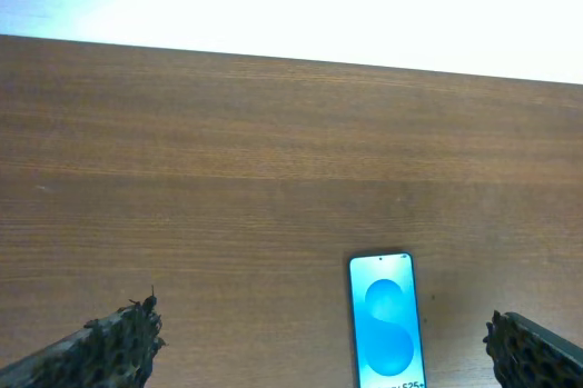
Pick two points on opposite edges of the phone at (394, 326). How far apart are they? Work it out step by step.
Real size ≈ 7.3 cm
Edges: (354, 330), (418, 324)
Apparent size = √((418 - 354)² + (330 - 324)²) = 64 px
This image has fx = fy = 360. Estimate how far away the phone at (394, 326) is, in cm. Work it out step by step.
Distance from the camera = focal length × real size / apparent size = 360 × 7.3 / 64 = 41.1 cm
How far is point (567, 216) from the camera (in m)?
0.476
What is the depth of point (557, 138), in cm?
49.4
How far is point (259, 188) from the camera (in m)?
0.404
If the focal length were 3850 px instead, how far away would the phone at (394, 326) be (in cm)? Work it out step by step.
Distance from the camera = focal length × real size / apparent size = 3850 × 7.3 / 64 = 439.1 cm
